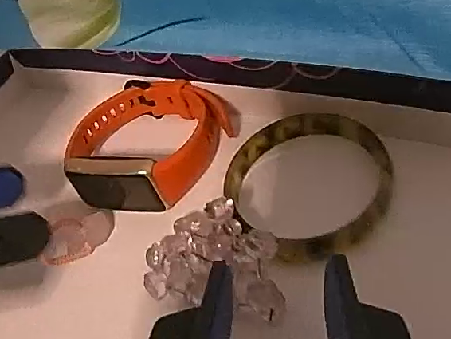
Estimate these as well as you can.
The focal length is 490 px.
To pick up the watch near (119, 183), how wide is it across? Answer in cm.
6.7

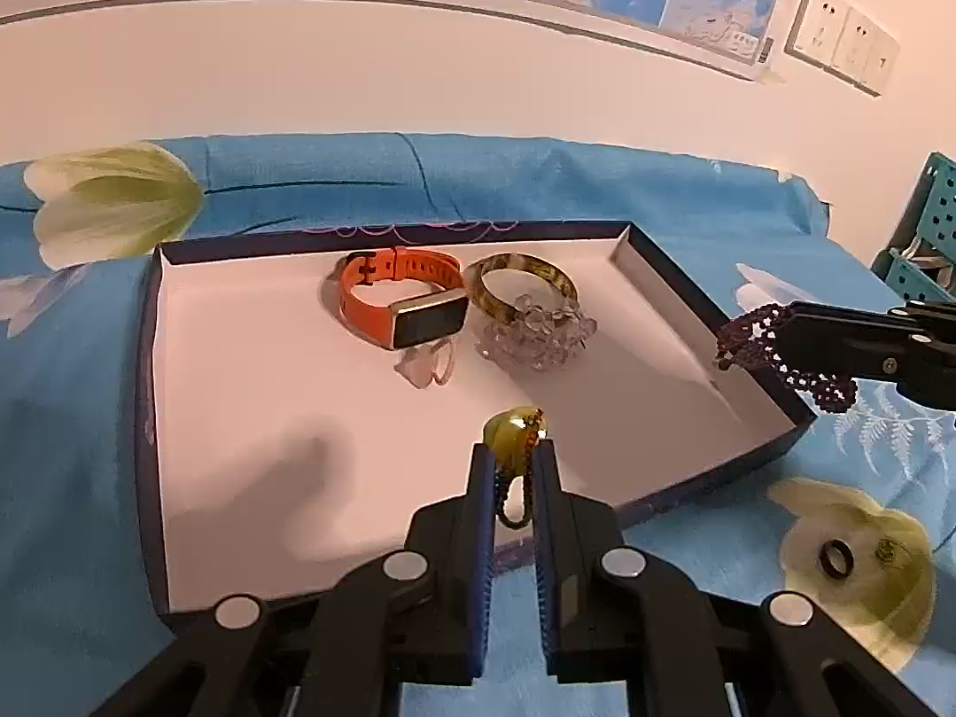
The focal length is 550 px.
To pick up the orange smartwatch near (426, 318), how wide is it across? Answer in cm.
6.1

